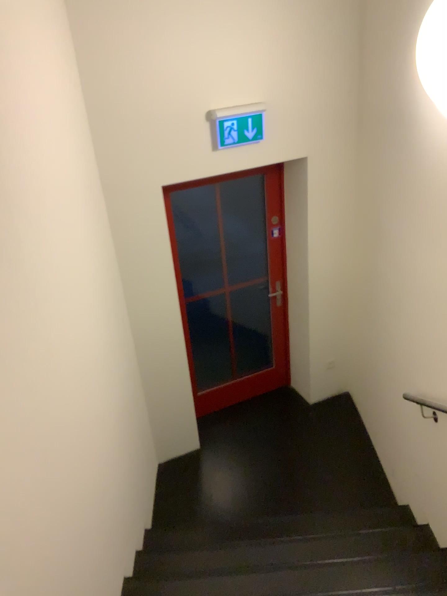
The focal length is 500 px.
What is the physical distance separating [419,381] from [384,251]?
0.82 meters

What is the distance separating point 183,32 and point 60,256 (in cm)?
153

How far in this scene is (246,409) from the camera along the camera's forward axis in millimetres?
4332

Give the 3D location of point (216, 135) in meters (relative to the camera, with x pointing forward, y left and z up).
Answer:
(3.00, 0.04, 0.94)

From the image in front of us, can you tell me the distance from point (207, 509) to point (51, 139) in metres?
2.56

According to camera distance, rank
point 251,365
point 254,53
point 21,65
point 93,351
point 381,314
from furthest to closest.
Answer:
point 251,365
point 381,314
point 254,53
point 93,351
point 21,65

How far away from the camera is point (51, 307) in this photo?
5.98 feet

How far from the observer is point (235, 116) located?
301 cm

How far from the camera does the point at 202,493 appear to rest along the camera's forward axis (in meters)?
3.54

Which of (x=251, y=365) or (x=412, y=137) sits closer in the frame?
(x=412, y=137)

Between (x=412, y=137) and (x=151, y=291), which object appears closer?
(x=412, y=137)

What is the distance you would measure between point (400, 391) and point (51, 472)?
2061 millimetres

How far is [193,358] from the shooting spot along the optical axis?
171 inches

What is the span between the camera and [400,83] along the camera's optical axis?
8.39ft

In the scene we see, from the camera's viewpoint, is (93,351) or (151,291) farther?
(151,291)

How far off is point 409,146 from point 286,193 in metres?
1.17

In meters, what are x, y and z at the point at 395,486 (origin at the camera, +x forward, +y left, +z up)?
(3.24, -1.12, -1.27)

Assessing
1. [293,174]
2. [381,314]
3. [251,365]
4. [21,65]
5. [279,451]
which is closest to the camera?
[21,65]

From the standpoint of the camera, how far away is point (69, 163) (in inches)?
89.1

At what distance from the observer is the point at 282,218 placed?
3.66 meters

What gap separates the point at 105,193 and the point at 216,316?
1.71 m

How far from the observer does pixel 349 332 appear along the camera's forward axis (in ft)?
13.2

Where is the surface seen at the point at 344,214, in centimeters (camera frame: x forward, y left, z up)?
(362, -88, 56)
